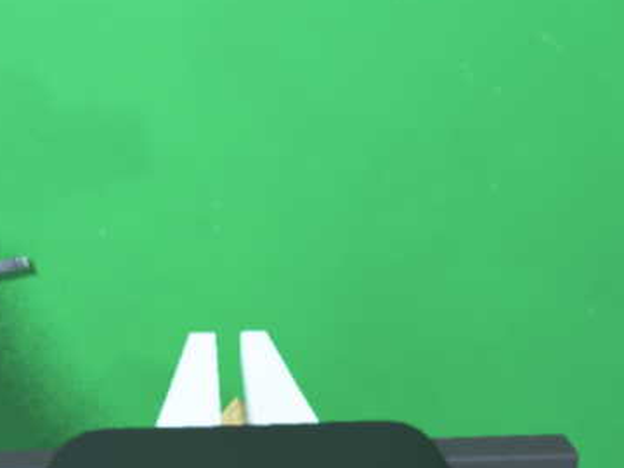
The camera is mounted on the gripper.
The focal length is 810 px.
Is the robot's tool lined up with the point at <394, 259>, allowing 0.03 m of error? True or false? False.
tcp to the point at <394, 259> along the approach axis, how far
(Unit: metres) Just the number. 0.079
